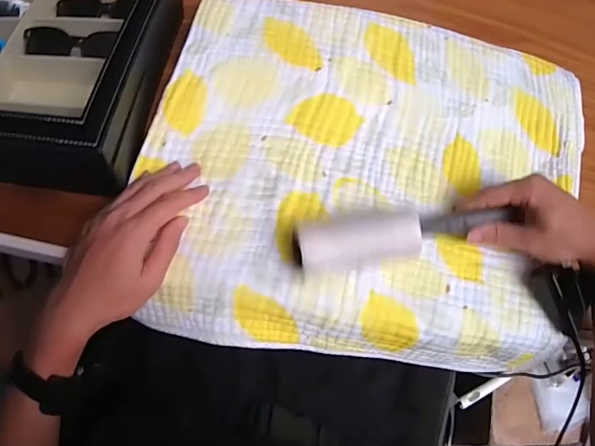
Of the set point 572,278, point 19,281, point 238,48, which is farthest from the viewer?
point 19,281

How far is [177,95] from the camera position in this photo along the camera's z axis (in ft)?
1.483

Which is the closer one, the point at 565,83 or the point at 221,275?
the point at 221,275

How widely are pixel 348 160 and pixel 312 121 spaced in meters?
0.053

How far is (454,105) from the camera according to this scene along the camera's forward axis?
0.488 metres

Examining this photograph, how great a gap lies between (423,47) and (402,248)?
24.8cm

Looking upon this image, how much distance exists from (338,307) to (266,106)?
0.205 meters

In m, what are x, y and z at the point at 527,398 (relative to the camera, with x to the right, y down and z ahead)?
(0.481, 0.362, 0.891)

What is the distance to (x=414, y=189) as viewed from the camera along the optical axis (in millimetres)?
458

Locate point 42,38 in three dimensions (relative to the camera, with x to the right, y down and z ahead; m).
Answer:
(-0.270, -0.198, 0.444)

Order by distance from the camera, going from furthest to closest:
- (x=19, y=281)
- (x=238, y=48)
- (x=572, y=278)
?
(x=19, y=281) > (x=238, y=48) > (x=572, y=278)

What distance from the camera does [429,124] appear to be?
1.585ft

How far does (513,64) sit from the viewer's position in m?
0.511

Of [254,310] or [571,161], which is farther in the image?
[571,161]

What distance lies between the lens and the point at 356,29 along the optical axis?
499 mm

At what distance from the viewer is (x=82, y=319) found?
1.156 ft

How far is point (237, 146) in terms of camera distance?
1.487 feet

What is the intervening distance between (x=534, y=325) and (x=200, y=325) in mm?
307

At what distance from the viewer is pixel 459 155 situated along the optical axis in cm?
47.8

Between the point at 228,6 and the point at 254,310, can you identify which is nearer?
the point at 254,310

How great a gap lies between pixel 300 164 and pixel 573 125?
1.067ft

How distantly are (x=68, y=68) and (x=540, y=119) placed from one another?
51.5 centimetres

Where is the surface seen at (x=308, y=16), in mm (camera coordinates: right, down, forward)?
(13, -224, 497)
